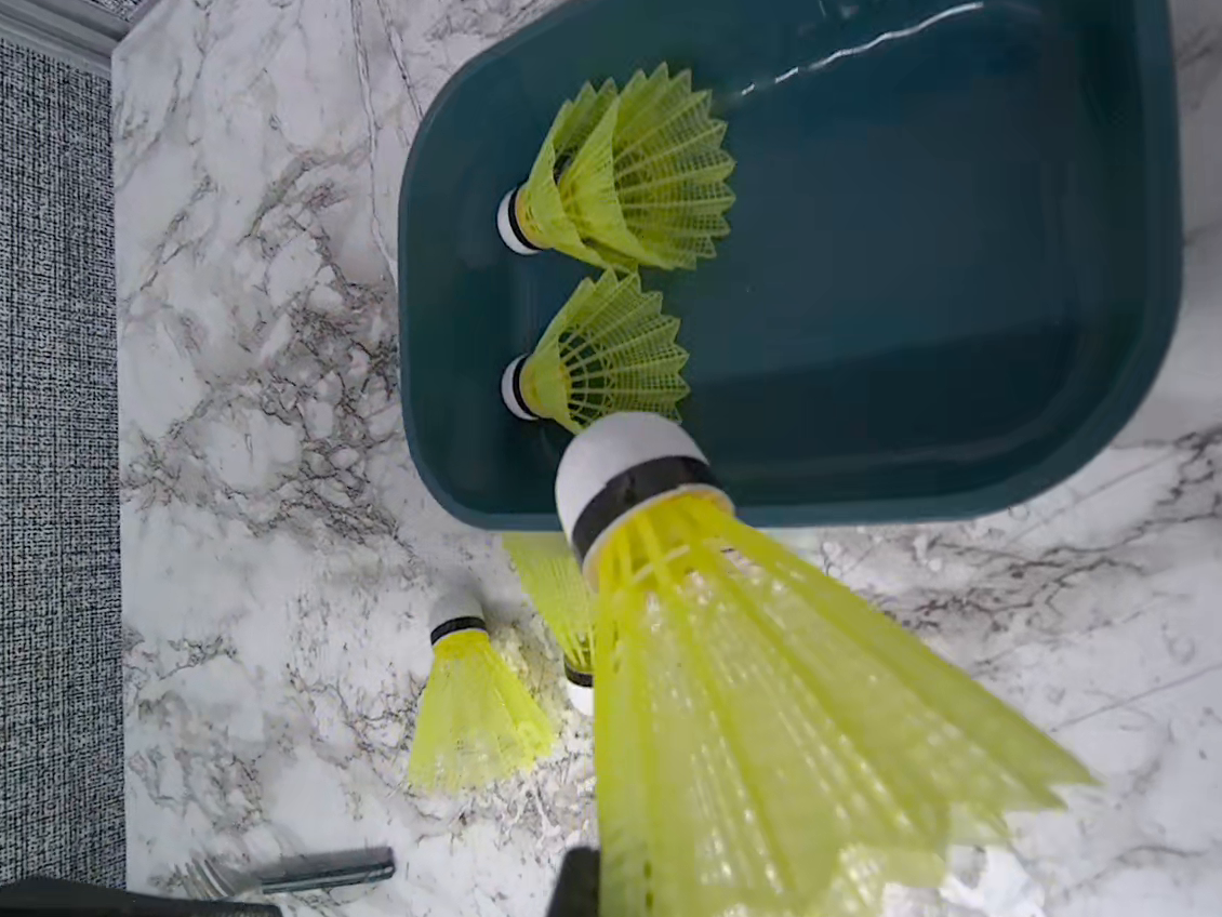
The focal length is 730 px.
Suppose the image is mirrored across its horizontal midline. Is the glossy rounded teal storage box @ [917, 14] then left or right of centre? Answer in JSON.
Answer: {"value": "right"}
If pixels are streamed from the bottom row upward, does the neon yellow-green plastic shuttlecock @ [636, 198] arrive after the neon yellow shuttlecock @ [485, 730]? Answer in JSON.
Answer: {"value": "yes"}
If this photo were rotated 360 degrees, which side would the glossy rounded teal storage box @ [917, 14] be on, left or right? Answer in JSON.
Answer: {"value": "right"}
